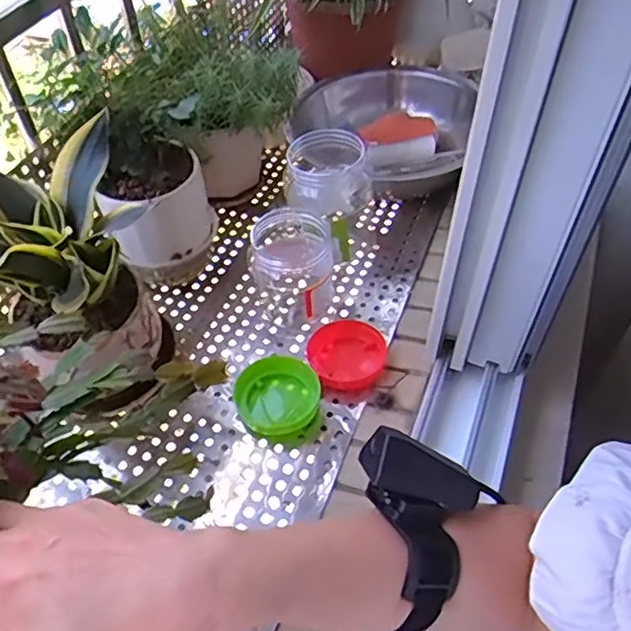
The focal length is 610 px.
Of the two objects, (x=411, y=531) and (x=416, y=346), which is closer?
(x=411, y=531)

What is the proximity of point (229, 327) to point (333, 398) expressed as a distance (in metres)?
0.166

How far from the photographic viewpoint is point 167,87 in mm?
748

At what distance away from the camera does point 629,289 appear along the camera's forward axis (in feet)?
3.846

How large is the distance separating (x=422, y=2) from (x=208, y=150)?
1.410ft

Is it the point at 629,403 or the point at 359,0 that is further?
the point at 629,403

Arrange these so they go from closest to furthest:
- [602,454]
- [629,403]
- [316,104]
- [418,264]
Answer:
[602,454], [418,264], [316,104], [629,403]

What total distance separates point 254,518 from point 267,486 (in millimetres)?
33

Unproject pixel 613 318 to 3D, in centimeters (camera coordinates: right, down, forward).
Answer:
(60.0, 0.6, 123.1)

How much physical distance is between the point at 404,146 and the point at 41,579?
0.779 m

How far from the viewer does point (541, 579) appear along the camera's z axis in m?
0.329

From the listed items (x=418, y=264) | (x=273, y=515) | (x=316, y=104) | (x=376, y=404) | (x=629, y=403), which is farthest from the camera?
(x=629, y=403)

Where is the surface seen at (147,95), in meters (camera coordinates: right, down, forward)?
(-0.208, -0.271, 0.752)

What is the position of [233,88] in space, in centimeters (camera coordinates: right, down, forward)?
(-9.5, -26.4, 70.8)

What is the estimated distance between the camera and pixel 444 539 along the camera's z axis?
1.164ft

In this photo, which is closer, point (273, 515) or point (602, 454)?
point (602, 454)

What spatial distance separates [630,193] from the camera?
3.119ft

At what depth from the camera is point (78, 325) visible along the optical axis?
1.309 feet

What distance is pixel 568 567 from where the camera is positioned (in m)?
0.314

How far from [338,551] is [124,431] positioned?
0.192 m

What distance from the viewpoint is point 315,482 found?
0.606m

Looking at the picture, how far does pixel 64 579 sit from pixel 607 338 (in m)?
1.236

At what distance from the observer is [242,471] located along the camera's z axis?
2.021ft
